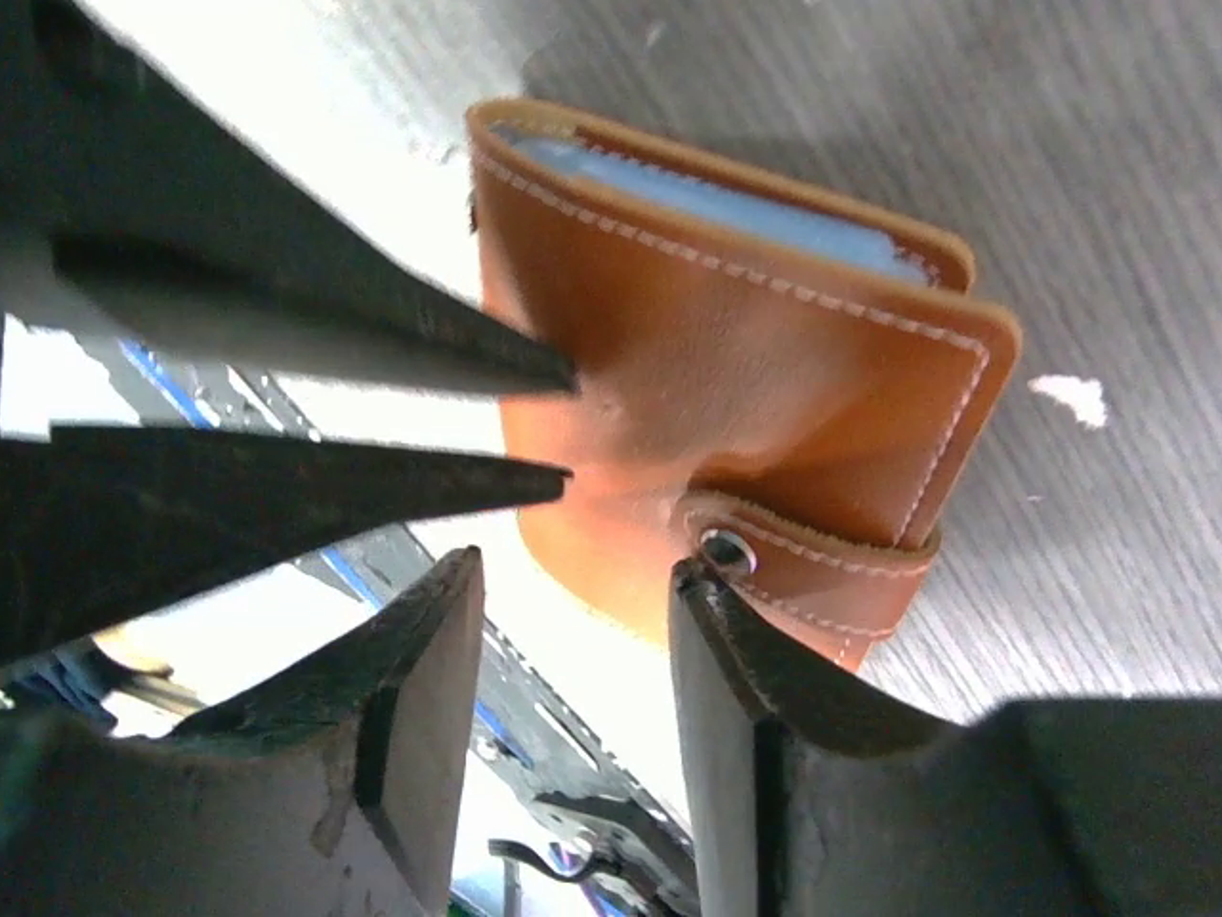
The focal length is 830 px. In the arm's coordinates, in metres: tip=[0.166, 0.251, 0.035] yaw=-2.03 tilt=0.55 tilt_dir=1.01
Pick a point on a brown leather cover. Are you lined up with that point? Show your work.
Brown leather cover: pixel (793, 377)
Spot straight below the gripper: (598, 535)
Gap right in the image ≈ 0.029 m
Gap up in the image ≈ 0.052 m
Image right, in the arm's axes = (cos(yaw), sin(yaw)) = (cos(-2.03), sin(-2.03)) = (-0.443, -0.896)
Image up, in the arm's axes = (-sin(yaw), cos(yaw)) = (0.896, -0.443)
Move = gap right × image right + gap up × image up = 0.029 × (-0.443, -0.896) + 0.052 × (0.896, -0.443) = (0.034, -0.049) m
New position = tip + move = (0.166, 0.251) + (0.034, -0.049) = (0.200, 0.202) m
Length of the move = √(0.034² + (-0.049)²) = 0.060 m
Lined up (within 0.02 m)? 0.060 ≥ 0.02, so no
